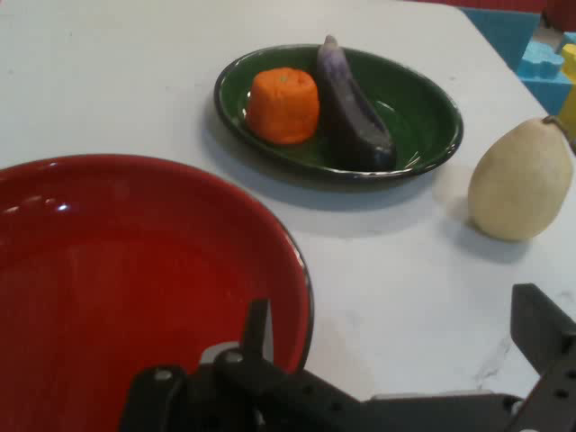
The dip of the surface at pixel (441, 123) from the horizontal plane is 55 deg.
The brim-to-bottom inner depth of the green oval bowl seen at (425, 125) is 0.029 meters.
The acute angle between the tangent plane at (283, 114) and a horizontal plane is 79 deg.
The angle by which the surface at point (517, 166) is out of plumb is 25 deg.
